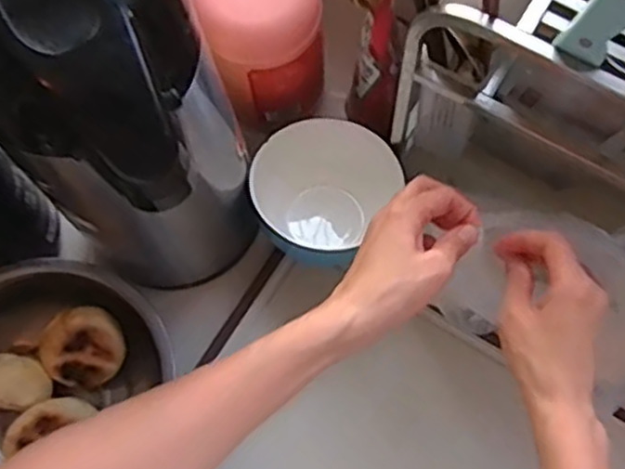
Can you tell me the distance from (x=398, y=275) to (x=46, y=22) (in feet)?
0.724

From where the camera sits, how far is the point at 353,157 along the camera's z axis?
0.618 m

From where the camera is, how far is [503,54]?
1.584 ft

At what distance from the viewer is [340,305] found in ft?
1.322

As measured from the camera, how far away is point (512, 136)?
0.515m

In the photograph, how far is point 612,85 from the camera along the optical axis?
1.265ft

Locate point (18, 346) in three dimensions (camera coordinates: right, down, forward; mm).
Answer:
(-241, 94, 609)

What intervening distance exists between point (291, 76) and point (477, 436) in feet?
1.081

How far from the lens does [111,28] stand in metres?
0.318

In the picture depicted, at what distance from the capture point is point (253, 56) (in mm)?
556

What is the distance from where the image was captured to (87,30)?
0.319 m

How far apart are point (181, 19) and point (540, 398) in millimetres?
289

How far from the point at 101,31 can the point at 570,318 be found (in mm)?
290

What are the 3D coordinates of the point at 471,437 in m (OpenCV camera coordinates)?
(0.130, 0.164, 0.558)

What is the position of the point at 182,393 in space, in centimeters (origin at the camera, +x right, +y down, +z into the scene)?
(-6.5, 8.3, 37.3)

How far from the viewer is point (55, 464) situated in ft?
1.137
